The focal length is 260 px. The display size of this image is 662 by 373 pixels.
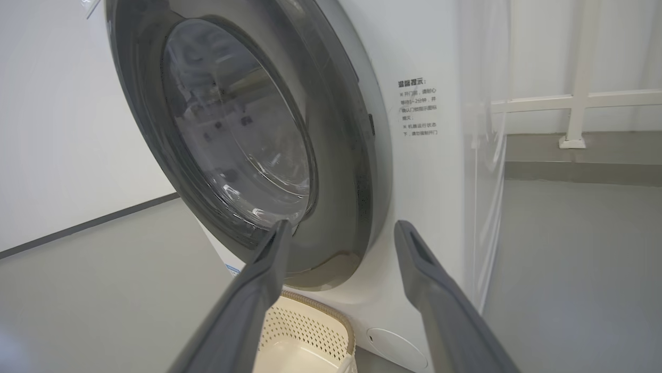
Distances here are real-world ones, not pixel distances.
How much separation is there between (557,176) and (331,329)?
88.4cm

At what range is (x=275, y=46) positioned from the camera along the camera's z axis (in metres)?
0.193

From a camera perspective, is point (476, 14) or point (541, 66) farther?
point (541, 66)

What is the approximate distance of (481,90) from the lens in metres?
0.231

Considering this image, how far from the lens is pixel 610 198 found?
72.8 cm

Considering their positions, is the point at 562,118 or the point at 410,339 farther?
the point at 562,118

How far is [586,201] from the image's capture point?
0.740 meters

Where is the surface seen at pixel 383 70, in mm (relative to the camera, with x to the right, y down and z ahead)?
(41, -90, 200)

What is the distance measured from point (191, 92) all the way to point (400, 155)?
0.338 meters

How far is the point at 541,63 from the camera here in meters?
0.774

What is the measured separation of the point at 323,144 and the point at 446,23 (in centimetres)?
11.8

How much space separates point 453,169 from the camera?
0.208m

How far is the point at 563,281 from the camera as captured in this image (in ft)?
1.768

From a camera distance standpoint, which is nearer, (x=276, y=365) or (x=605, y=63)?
(x=276, y=365)

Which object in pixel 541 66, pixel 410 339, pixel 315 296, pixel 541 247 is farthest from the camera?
pixel 541 66

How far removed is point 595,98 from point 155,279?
5.086 feet

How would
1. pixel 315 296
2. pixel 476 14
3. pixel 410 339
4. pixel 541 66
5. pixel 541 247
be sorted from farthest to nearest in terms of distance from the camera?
pixel 541 66 > pixel 541 247 > pixel 315 296 > pixel 410 339 > pixel 476 14

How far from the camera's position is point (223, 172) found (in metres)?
0.475

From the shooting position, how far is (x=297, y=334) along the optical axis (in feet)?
1.762

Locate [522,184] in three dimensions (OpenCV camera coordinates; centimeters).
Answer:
(67.5, -0.6, 88.9)

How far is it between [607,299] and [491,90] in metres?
0.529

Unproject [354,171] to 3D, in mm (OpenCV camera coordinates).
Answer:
(19, -12, 207)

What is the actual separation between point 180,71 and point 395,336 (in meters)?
0.489
